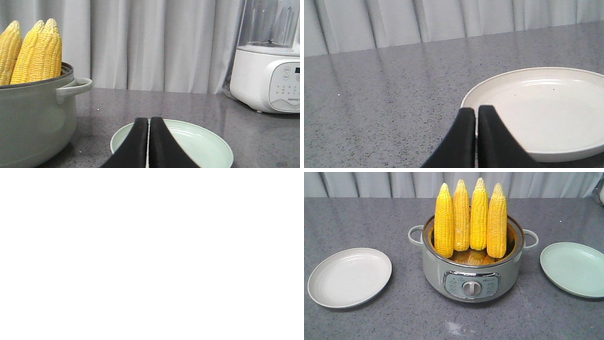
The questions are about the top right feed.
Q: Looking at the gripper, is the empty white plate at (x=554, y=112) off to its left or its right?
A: Right, I think.
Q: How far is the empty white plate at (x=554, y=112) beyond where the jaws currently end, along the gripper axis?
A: The empty white plate at (x=554, y=112) is 0.203 m ahead.
